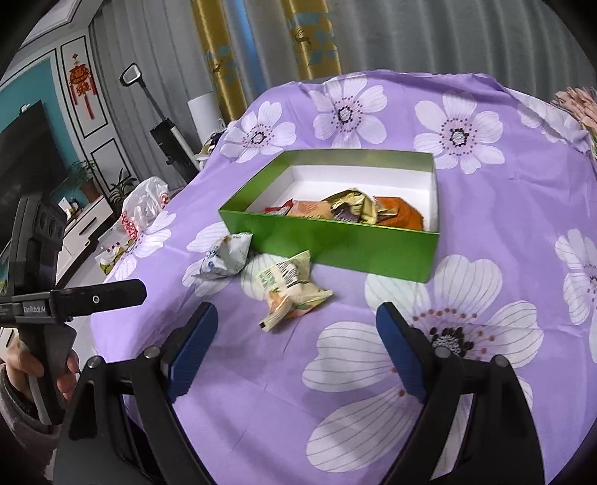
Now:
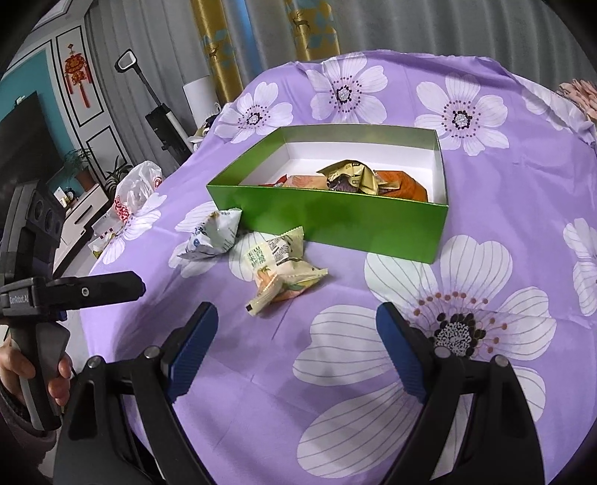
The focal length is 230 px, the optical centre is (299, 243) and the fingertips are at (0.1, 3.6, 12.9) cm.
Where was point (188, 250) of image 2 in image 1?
[203, 272]
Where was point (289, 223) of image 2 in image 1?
[296, 245]
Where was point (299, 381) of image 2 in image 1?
[307, 389]
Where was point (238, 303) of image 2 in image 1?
[249, 318]
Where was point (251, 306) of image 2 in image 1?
[264, 324]
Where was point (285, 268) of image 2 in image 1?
[294, 290]
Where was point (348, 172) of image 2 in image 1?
[350, 201]
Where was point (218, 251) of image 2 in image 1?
[230, 272]
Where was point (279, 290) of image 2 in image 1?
[289, 310]
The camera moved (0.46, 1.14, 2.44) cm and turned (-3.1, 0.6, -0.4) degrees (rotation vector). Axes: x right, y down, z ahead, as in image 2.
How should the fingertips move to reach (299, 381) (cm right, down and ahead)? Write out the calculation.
Match in image 1: (307, 389)
Lens distortion: too large to triangulate
Estimated depth ≈ 14.9 cm
Right of the camera ≈ 0.0 cm
Down from the camera ≈ 10.3 cm
From the fingertips = (right, down, depth) − fingertips = (0.0, 10.3, 14.9) − (0.1, 3.6, 12.9) = (-0.1, 6.7, 2.0) cm
Between the fingers? no
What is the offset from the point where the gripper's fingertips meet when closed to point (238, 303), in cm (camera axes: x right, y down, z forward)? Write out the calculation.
Match in image 1: (249, 318)
Lens distortion: small
Without the rotation = (249, 318) rotated by (3.1, -0.6, 0.4) degrees = (247, 304)
Disparity in x = 247 − 238 = 9 px, too small to triangulate
Estimated depth ≈ 21.4 cm
Right of the camera ≈ -6.0 cm
Down from the camera ≈ 5.9 cm
From the fingertips = (right, down, depth) − fingertips = (-6.0, 5.9, 21.4) − (0.1, 3.6, 12.9) = (-6.1, 2.3, 8.5) cm
Between the fingers? no
